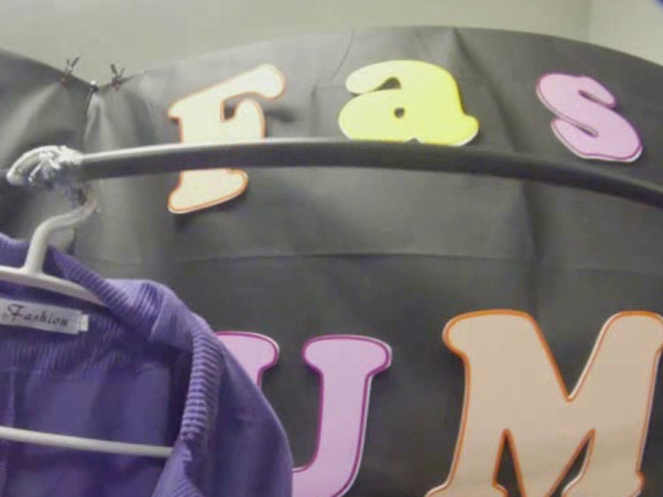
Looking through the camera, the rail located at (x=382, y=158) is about 241 mm away.
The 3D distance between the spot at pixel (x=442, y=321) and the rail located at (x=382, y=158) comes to 382 mm.
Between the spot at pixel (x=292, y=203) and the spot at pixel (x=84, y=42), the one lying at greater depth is the spot at pixel (x=84, y=42).
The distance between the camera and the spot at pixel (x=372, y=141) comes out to 241 mm.
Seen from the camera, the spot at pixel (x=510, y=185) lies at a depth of 644 mm.
